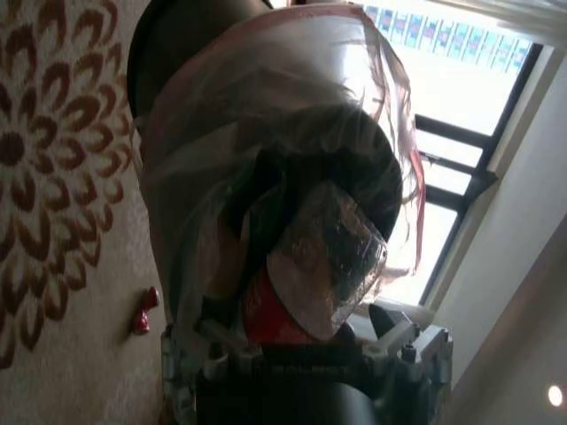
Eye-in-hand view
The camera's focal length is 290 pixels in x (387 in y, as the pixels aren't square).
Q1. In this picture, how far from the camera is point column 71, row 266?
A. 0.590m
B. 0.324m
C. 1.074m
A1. A.

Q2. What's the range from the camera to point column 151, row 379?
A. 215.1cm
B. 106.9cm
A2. B.

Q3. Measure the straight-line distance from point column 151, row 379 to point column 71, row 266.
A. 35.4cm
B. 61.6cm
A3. B.

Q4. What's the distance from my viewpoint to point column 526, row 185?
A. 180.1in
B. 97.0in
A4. B.

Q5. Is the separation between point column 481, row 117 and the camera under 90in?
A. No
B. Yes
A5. A.

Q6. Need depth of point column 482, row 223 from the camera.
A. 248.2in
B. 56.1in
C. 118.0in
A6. C.

